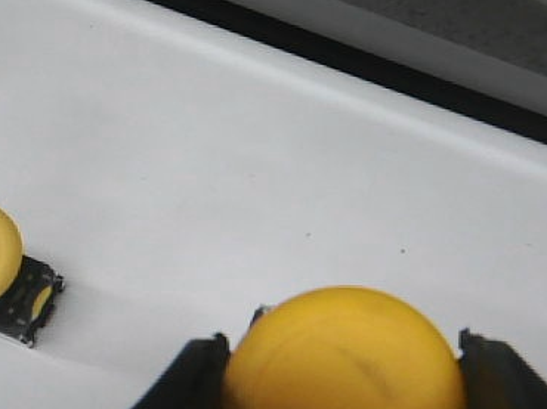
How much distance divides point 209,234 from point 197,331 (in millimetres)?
43

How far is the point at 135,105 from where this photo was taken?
0.341m

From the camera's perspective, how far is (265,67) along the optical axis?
35.3 centimetres

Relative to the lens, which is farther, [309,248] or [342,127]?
[342,127]

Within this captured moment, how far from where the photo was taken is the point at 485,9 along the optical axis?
0.276 metres

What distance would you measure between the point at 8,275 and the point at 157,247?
88 mm

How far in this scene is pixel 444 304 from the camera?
1.051 ft

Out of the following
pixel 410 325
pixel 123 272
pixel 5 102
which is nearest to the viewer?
pixel 410 325

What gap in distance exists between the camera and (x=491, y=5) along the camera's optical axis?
0.894 ft

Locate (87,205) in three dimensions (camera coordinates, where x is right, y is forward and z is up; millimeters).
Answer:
(-80, 324, -1)

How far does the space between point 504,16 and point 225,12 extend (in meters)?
0.142

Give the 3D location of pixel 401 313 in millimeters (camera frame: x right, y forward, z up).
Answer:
(20, 111, -17)

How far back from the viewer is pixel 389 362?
10.5 cm

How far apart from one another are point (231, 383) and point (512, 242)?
0.253m

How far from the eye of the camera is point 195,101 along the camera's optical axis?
0.345 metres

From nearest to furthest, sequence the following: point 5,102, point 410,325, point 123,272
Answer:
1. point 410,325
2. point 123,272
3. point 5,102

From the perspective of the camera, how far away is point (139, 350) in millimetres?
304

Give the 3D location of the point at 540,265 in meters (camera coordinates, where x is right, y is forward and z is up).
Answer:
(0.125, 0.330, -0.028)

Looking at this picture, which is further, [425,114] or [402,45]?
[425,114]

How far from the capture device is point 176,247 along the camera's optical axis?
32.0 cm

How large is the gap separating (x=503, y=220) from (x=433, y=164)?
0.139 ft

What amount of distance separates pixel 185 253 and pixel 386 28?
5.21 inches

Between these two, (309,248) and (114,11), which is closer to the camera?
(309,248)
